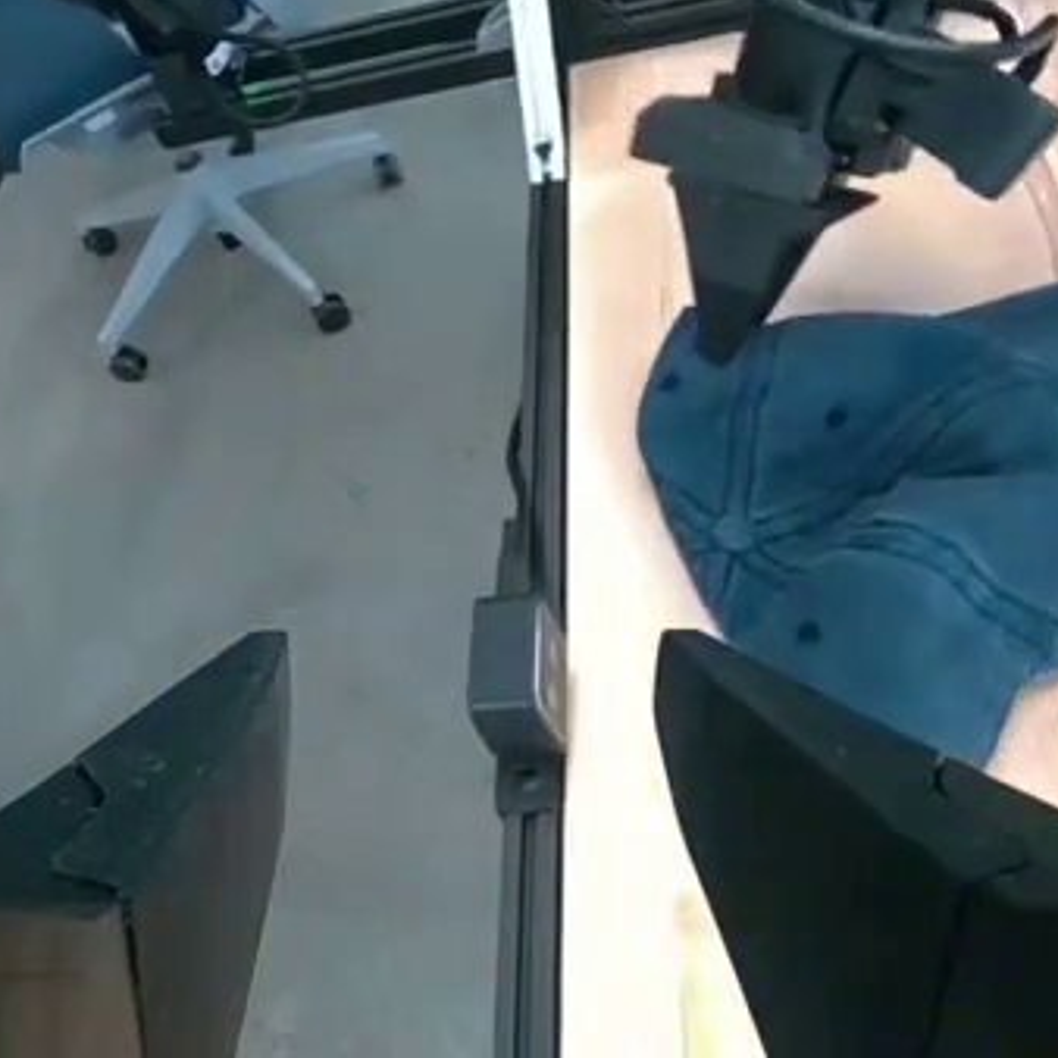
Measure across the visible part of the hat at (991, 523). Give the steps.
Actual size ≈ 14.9 cm
Endpoints: (973, 309), (1007, 708)
Size in the image = sqrt((1007 - 973)^2 + (708 - 309)^2) = 400 px
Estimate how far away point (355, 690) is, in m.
1.45
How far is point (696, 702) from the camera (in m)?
0.09
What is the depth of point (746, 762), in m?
0.08
